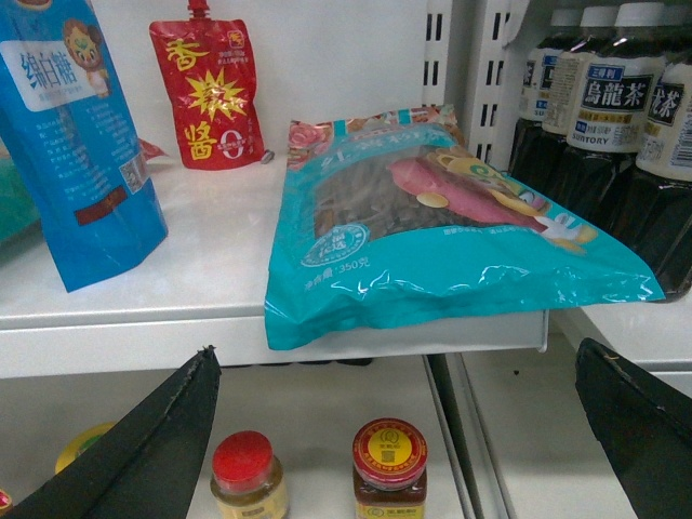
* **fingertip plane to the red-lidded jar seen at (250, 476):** 16 centimetres
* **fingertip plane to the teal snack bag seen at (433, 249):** 13 centimetres
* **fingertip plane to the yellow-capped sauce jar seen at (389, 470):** 16 centimetres
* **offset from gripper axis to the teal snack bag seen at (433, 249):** 3 centimetres to the right, 4 centimetres down
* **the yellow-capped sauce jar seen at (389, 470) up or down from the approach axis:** down
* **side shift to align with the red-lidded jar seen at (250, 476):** 10 centimetres to the left
